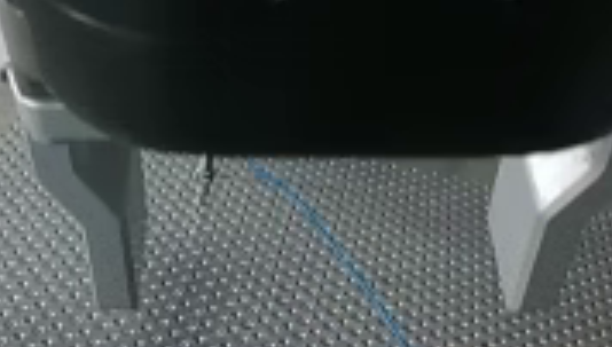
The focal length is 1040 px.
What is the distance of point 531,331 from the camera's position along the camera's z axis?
819 mm

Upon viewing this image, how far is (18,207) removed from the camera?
855mm

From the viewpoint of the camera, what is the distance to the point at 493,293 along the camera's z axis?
2.823 feet

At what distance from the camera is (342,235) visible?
2.962 ft

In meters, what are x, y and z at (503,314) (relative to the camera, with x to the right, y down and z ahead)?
(0.157, 0.112, 0.836)

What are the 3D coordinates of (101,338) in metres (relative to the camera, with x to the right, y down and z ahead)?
(-0.144, 0.116, 0.724)

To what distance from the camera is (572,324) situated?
0.838m

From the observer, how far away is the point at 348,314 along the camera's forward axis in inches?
31.51

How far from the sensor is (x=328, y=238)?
2.844 ft

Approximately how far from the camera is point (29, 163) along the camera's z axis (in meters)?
0.923

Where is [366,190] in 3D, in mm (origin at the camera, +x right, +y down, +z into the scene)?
(56, 16, 983)

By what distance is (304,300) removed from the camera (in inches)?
31.73
